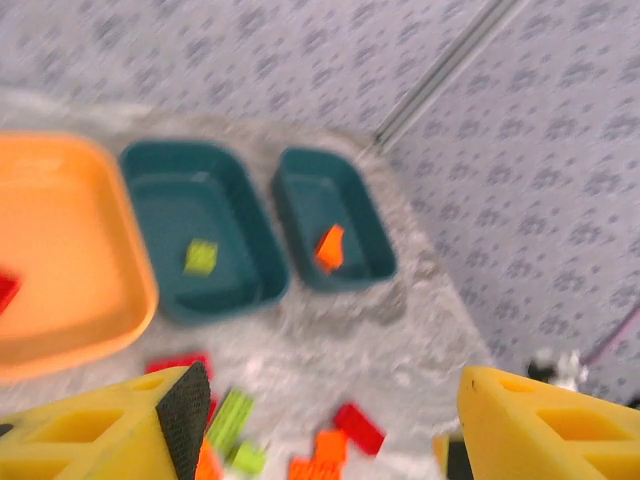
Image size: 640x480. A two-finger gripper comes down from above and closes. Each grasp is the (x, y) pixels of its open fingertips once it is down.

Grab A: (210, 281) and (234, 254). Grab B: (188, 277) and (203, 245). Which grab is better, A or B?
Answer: B

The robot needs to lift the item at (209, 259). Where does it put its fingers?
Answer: [[176, 257], [218, 265]]

